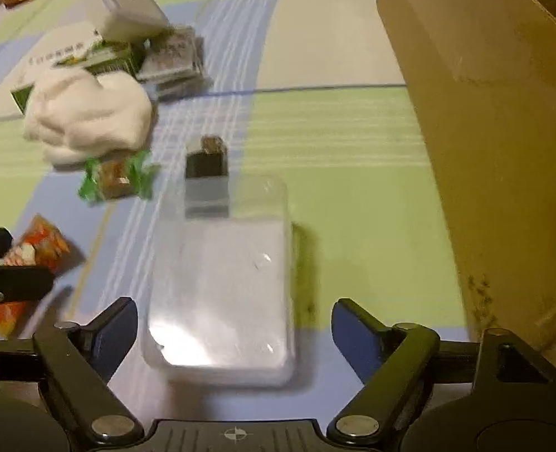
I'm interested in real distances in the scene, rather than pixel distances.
[request] Work out how far the spot at x=299, y=5 is from the spot at x=549, y=156.
[reply] I get 331 millimetres.
[request] Distance between the spot at x=552, y=150 and the spot at x=472, y=360 please
[reply] I'd say 54 millimetres.
[request] Am I right that the spot at x=459, y=123 is closer to the camera than the spot at x=472, y=360, or not? Return a boolean.
[reply] False
[request] Estimate how far from the lens the spot at x=112, y=229 is.
[reply] The spot at x=112, y=229 sits about 222 millimetres away.
[request] What distance is the spot at x=552, y=150 from the camera at?
[reply] Its depth is about 86 millimetres.
[request] Estimate the camera's range to the spot at x=549, y=156.
[reply] Maybe 88 millimetres.
